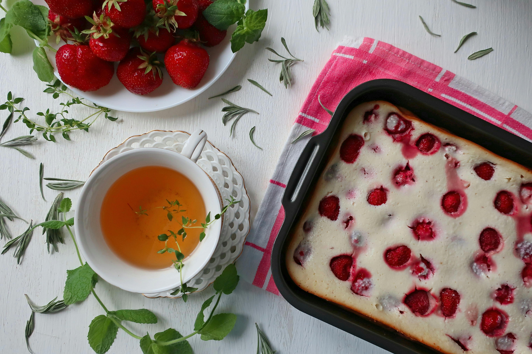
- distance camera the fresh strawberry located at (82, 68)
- Roughly 326 mm
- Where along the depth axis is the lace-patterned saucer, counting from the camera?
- Roughly 333 mm
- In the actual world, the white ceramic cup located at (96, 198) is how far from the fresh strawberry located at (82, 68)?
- Roughly 108 mm
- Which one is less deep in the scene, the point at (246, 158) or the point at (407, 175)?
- The point at (407, 175)
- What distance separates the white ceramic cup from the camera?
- Roughly 299 mm
